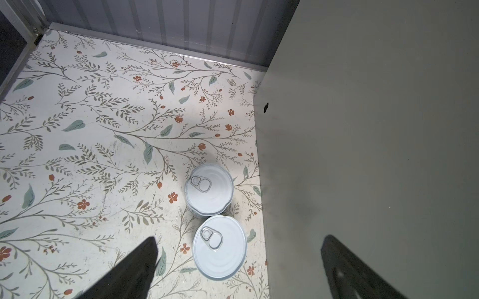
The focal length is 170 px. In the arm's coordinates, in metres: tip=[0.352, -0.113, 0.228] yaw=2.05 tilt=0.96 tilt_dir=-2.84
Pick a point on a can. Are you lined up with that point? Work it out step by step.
Can: at (220, 244)
Going straight down, the gripper lands at: (210, 244)
Error right in the image ≈ 0.013 m
Error up in the image ≈ 0.000 m
Image right, in the arm's axes = (cos(yaw), sin(yaw)) = (cos(2.05), sin(2.05)) = (-0.461, 0.887)
Image up, in the arm's axes = (-sin(yaw), cos(yaw)) = (-0.887, -0.461)
Move = error right · image right + error up · image up = 0.013 · (-0.461, 0.887) + 0.000 · (-0.887, -0.461) = (-0.006, 0.012) m
New position = tip + move = (0.352, -0.113) + (-0.006, 0.012) = (0.346, -0.101) m
Distance to move = √((-0.006)² + 0.012²) = 0.013 m
Lined up (within 0.02 m)? 0.013 < 0.02, so yes
